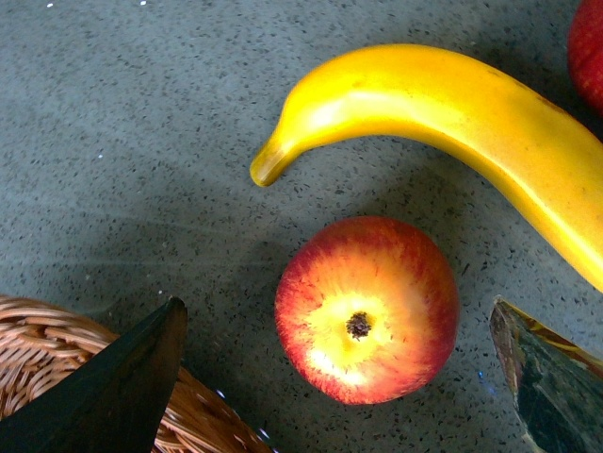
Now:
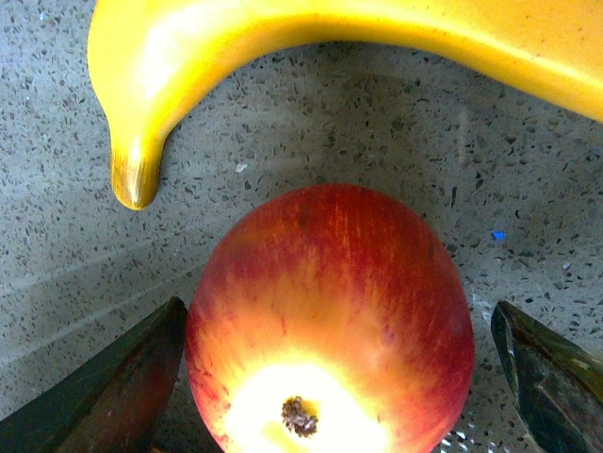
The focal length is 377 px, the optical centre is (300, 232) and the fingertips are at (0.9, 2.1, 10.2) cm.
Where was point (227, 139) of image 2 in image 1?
[339, 171]
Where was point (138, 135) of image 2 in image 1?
[292, 141]
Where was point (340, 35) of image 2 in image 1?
[441, 146]
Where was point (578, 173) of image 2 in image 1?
[543, 287]
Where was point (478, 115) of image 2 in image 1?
[499, 228]
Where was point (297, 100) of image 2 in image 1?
[395, 169]
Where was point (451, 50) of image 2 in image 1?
[503, 184]
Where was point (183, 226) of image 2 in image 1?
[279, 210]
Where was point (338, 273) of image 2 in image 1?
[412, 260]
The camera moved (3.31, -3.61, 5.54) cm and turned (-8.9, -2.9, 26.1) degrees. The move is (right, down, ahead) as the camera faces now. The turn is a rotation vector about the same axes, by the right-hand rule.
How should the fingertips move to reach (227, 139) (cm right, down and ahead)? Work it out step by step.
Match in image 1: (339, 171)
Lens distortion: small
With the camera's turn undone = (339, 171) rotated by (8.9, 2.9, -26.1) degrees = (314, 94)
Parallax in x = 314 - 227 = 87 px
Pixels from centre = 314 - 300 = 14 px
Depth = (focal length * move right - pixels from centre * move ahead) / parallax = (377 * 3.31 - 14 * 5.54) / 87 = (1247.87 - 77.56) / 87 = 1170.31 / 87 = 13.5 cm
Right of the camera = (x - centre x) * depth / focal length = (227 - 300) * 13.5 / 377 = -2.6 cm
Down from the camera = (y - centre y) * depth / focal length = (139 - 232) * 13.5 / 377 = -3.3 cm
Offset = (right, down, depth) - fingertips = (-2.6, -3.3, 13.5) - (0.9, 2.1, 10.2) = (-3.5, -5.4, 3.3) cm
If I closed now, would that point be between the fingertips? no
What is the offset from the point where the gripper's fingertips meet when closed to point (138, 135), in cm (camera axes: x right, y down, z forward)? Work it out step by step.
Match in image 1: (292, 141)
Lens distortion: small
With the camera's turn undone = (292, 141) rotated by (8.9, 2.9, -26.1) degrees = (256, 88)
Parallax in x = 256 - 138 = 118 px
Pixels from centre = 256 - 300 = -44 px
Depth = (focal length * move right - pixels from centre * move ahead) / parallax = (377 * 3.31 - (-44) * 5.54) / 118 = (1247.87 - (-243.76)) / 118 = 1491.63 / 118 = 12.6 cm
Right of the camera = (x - centre x) * depth / focal length = (138 - 300) * 12.6 / 377 = -5.4 cm
Down from the camera = (y - centre y) * depth / focal length = (135 - 232) * 12.6 / 377 = -3.2 cm
Offset = (right, down, depth) - fingertips = (-5.4, -3.2, 12.6) - (0.9, 2.1, 10.2) = (-6.3, -5.3, 2.4) cm
If I closed now, would that point be between the fingertips? no
